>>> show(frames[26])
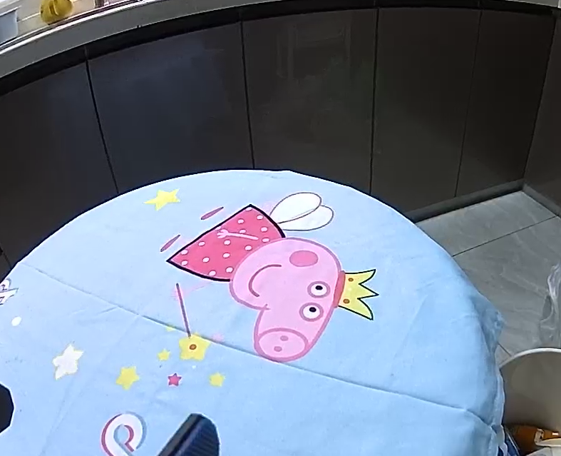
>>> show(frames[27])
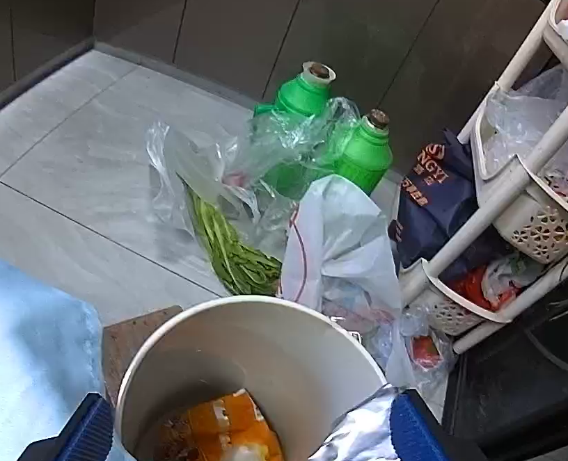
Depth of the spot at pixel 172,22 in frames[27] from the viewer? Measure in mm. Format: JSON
{"result_mm": 1125}
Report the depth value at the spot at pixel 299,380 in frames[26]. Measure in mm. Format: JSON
{"result_mm": 322}
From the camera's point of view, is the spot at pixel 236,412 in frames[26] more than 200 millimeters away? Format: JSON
{"result": true}
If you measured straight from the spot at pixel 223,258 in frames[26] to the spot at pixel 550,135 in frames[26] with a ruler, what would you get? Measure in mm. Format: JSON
{"result_mm": 1356}
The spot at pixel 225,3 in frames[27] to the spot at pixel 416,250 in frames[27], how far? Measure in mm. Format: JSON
{"result_mm": 809}
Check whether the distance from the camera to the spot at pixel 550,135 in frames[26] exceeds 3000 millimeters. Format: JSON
{"result": false}
